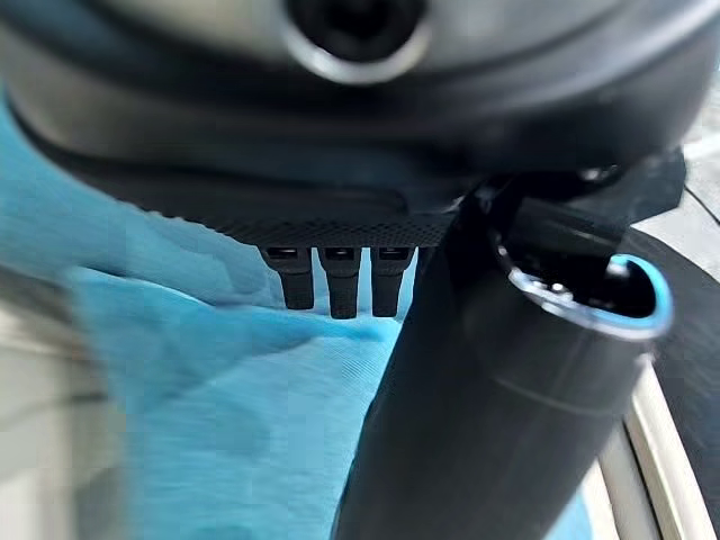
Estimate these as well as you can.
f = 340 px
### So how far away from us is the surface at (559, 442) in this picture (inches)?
2.6 inches.

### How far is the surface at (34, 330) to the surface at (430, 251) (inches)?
9.0 inches.

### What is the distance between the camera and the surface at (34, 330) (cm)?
19.1 centimetres.

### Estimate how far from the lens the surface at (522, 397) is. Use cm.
6.4 centimetres.

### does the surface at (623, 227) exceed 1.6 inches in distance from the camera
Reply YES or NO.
YES.

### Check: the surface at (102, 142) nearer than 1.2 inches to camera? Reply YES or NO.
NO.

